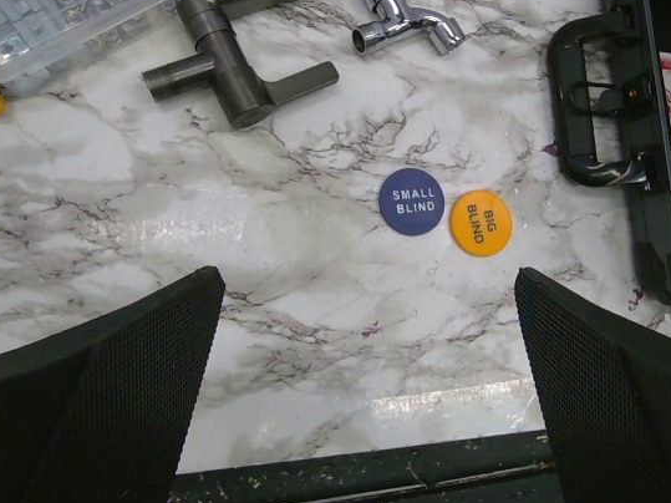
how far apart the case handle @ (580, 166) and the blue disc @ (412, 197)
(in inches)

Looks like 5.3 inches.

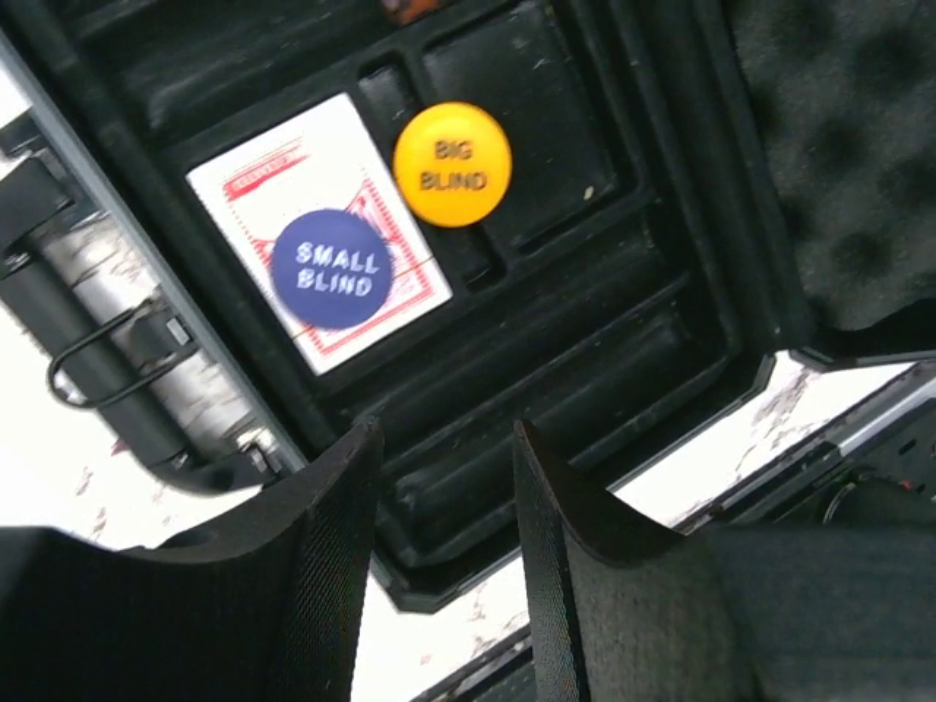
how far apart the blue disc @ (332, 269) and the lid @ (717, 205)
(in inches)

Looks like 6.6 inches.

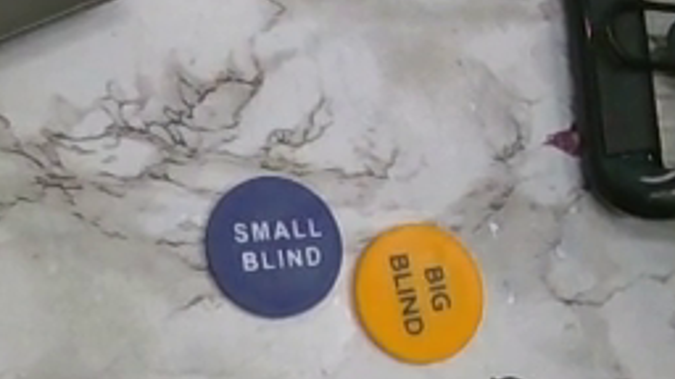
how far apart the case handle @ (626, 172) and the blue disc @ (275, 238)
(in inches)

Looks like 5.3 inches.

